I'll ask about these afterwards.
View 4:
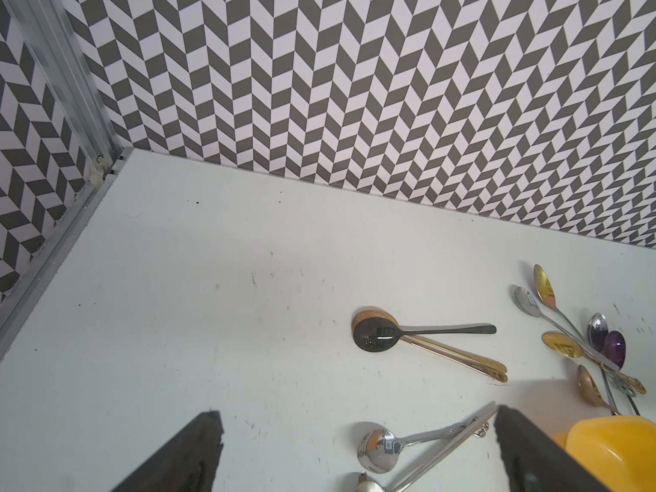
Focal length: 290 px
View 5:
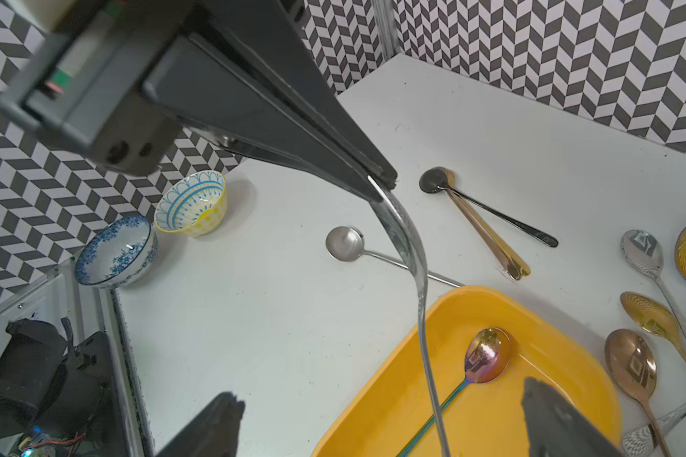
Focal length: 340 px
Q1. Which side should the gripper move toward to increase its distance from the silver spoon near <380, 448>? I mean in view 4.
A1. Left.

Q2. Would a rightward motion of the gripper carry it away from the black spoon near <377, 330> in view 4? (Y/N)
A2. N.

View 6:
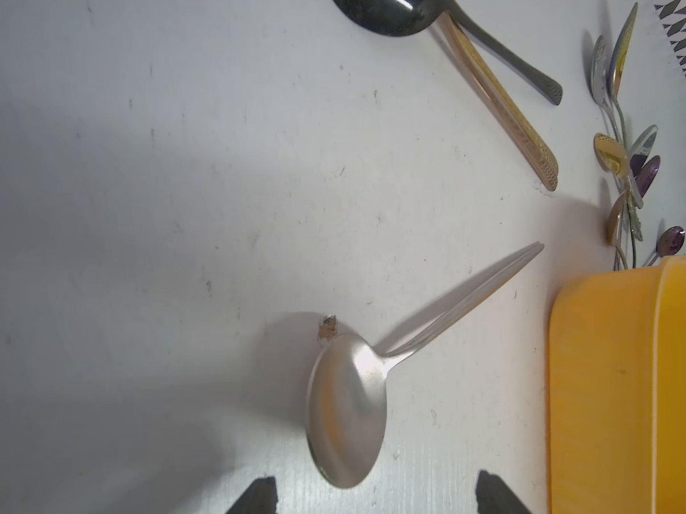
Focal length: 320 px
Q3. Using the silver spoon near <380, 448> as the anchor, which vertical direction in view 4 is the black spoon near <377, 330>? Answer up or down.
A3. Up.

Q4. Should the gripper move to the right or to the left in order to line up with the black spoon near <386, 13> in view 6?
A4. Right.

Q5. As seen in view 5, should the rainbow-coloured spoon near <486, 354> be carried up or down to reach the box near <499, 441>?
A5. Down.

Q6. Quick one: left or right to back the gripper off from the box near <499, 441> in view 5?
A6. Left.

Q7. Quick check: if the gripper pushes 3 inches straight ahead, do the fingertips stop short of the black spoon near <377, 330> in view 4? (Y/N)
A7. Y.

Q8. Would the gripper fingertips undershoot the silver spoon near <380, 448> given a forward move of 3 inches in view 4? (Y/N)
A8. Y.

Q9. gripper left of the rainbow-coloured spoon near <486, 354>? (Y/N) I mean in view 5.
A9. Y.

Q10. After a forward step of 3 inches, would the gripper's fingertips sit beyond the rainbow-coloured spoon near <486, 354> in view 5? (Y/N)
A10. N.

